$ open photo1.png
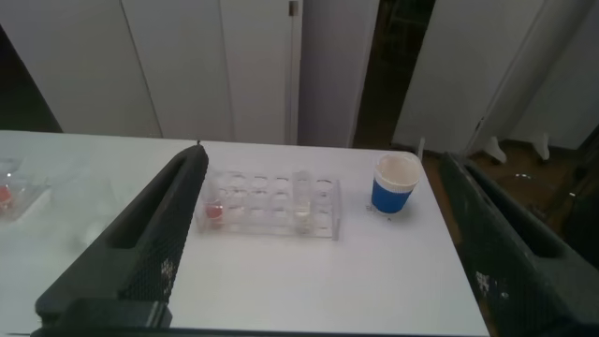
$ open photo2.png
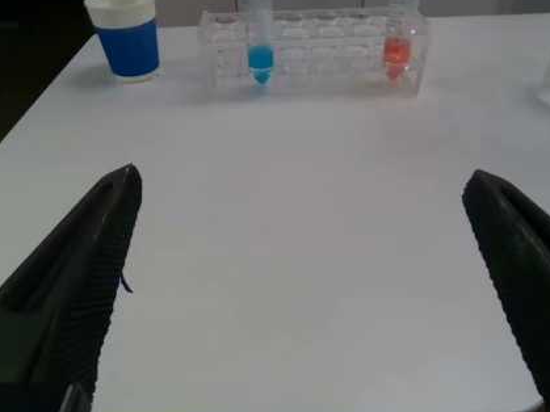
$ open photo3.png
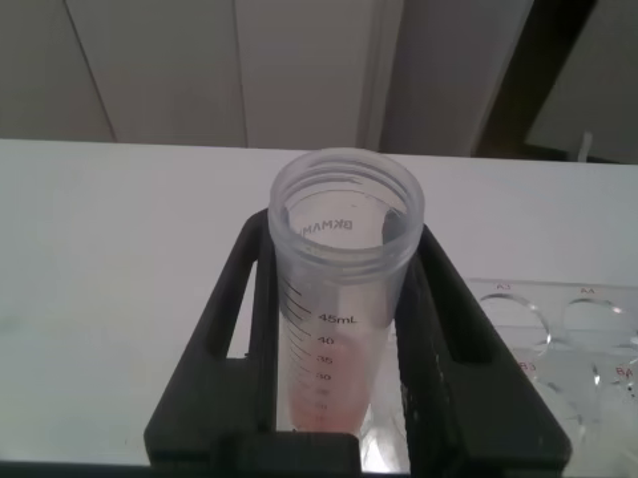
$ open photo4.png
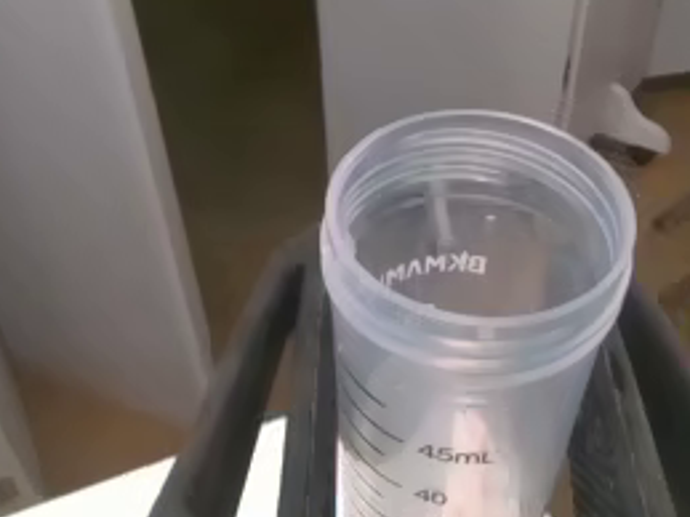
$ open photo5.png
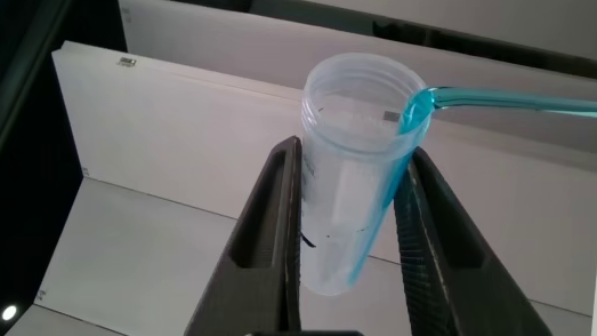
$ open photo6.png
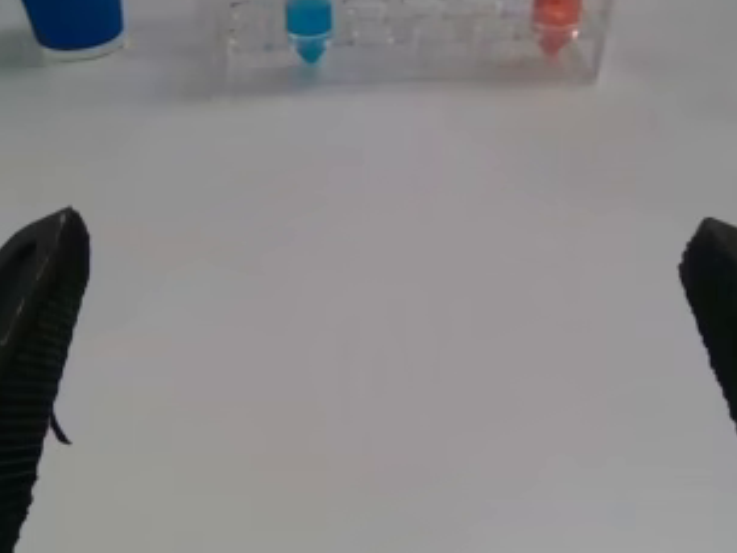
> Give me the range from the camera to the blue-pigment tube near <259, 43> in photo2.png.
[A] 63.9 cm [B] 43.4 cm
[B]
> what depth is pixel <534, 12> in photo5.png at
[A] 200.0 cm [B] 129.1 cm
[B]
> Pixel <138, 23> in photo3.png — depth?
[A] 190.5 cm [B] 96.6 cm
[B]
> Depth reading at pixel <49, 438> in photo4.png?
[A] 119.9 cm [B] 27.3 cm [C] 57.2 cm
[A]
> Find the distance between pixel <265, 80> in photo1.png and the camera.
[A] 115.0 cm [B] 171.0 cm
[A]
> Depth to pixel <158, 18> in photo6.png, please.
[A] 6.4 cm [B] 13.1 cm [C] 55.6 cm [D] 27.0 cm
[C]
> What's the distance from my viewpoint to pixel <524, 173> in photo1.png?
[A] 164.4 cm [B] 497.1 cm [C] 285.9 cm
[A]
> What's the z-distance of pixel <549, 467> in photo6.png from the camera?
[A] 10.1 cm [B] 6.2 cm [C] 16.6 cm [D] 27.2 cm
[D]
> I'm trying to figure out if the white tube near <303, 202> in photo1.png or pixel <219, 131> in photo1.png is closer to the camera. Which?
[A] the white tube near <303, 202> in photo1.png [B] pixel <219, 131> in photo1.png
[A]
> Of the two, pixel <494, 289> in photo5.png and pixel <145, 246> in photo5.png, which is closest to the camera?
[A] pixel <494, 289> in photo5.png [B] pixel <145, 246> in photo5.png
[A]
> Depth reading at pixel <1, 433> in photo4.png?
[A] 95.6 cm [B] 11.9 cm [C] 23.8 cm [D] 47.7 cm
[A]
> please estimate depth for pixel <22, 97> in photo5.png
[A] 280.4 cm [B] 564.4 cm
[A]
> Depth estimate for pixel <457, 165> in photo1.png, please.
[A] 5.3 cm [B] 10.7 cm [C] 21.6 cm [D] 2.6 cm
[B]
